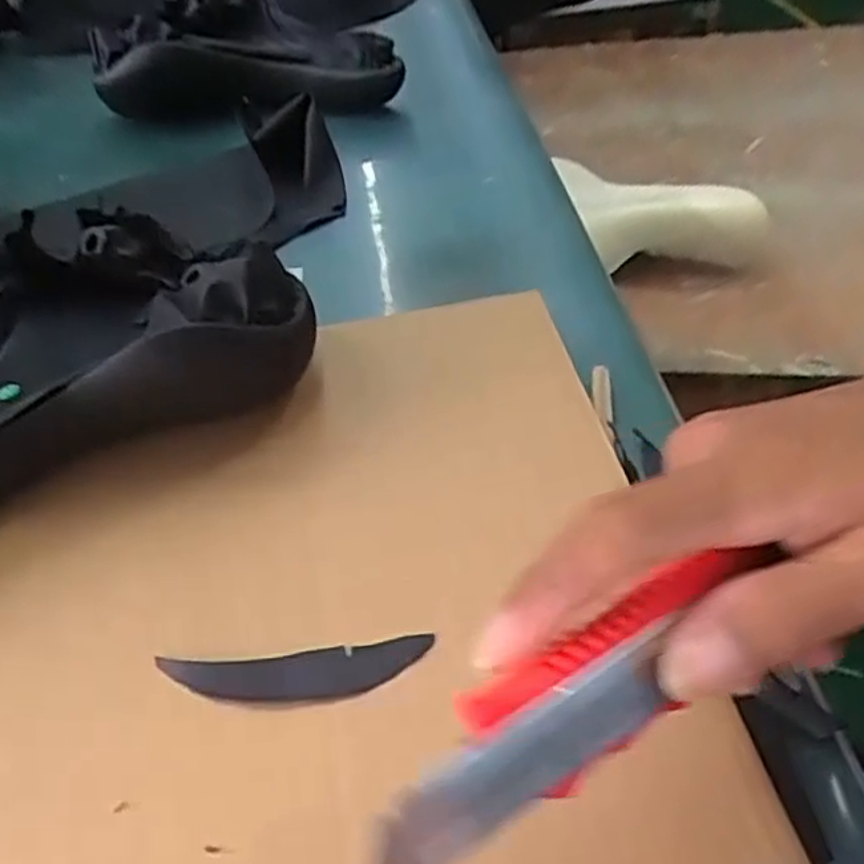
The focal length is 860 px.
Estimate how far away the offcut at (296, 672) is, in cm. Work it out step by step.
Endpoints: (159, 669), (434, 644)
True span ≈ 9.6 cm
Apparent span = √((434 − 159)² + (669 − 644)²) = 276 px
Distance = focal length × true span / apparent span = 860 × 9.6 / 276 = 29.9 cm
